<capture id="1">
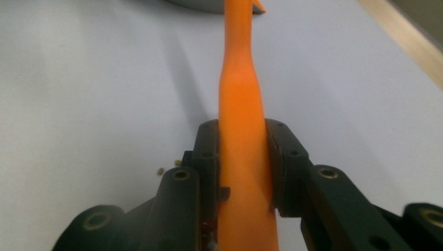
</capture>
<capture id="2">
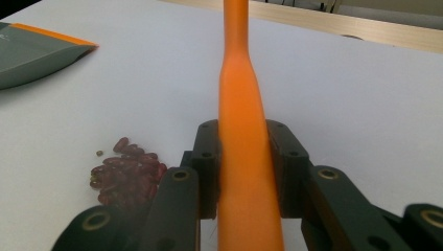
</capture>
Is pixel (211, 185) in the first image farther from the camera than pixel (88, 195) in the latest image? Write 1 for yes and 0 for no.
0
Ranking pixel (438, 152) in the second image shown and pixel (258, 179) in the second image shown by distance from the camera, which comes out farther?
pixel (438, 152) in the second image shown
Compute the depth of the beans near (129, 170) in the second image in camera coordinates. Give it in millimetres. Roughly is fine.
188
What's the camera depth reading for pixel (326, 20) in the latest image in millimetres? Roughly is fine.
363
